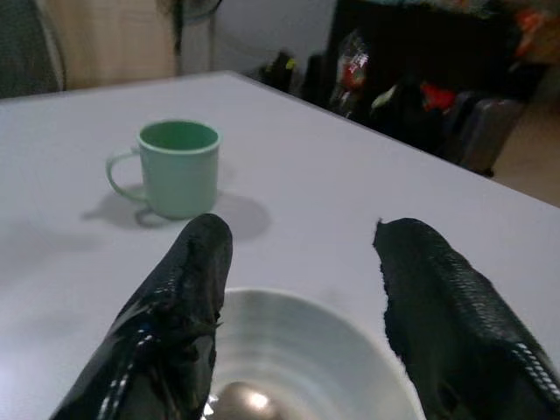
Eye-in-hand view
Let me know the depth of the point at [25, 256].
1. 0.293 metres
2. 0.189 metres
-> 1
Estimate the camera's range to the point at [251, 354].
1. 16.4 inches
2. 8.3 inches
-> 2
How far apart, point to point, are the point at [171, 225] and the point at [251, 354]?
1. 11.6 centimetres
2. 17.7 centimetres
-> 2
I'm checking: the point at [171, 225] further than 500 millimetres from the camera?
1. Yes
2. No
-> 2
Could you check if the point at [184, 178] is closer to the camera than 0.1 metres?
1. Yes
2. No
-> 2
